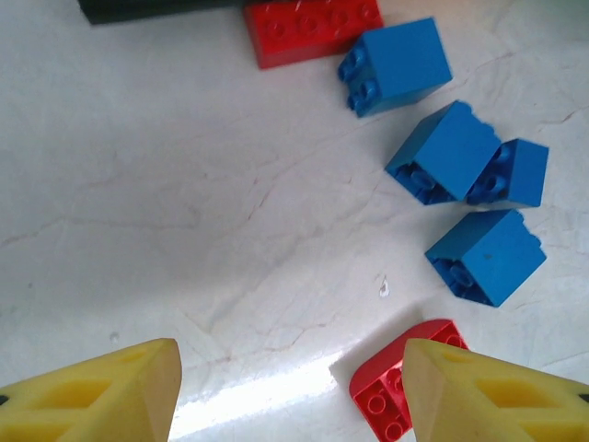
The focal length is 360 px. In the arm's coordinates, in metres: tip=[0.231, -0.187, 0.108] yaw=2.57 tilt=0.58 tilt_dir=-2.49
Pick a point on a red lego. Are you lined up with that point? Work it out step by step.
Red lego: at (377, 393)
Where the gripper would land: (252, 307)
Offset right in the image: about 0.058 m
Offset up in the image: about -0.041 m
Image right, in the arm's axes = (cos(yaw), sin(yaw)) = (cos(2.57), sin(2.57)) = (-0.841, 0.541)
Image up, in the arm's axes = (-sin(yaw), cos(yaw)) = (-0.541, -0.841)
Move = offset right * image right + offset up * image up = 0.058 * (-0.841, 0.541) + (-0.041) * (-0.541, -0.841) = (-0.027, 0.066) m
New position = tip + move = (0.231, -0.187) + (-0.027, 0.066) = (0.204, -0.121) m
Distance to move = sqrt((-0.027)^2 + 0.066^2) = 0.071 m
Lined up (within 0.02 m)? 0.071 >= 0.02, so no
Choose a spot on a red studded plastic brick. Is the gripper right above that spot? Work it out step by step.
Red studded plastic brick: at (295, 31)
Where the gripper would land: (252, 307)
Offset right in the image: about 0.018 m
Offset up in the image: about 0.131 m
Image right, in the arm's axes = (cos(yaw), sin(yaw)) = (cos(2.57), sin(2.57)) = (-0.841, 0.541)
Image up, in the arm's axes = (-sin(yaw), cos(yaw)) = (-0.541, -0.841)
Move = offset right * image right + offset up * image up = 0.018 * (-0.841, 0.541) + 0.131 * (-0.541, -0.841) = (-0.086, -0.100) m
New position = tip + move = (0.231, -0.187) + (-0.086, -0.100) = (0.145, -0.287) m
Distance to move = sqrt((-0.086)^2 + (-0.100)^2) = 0.132 m
Lined up (within 0.02 m)? 0.132 >= 0.02, so no
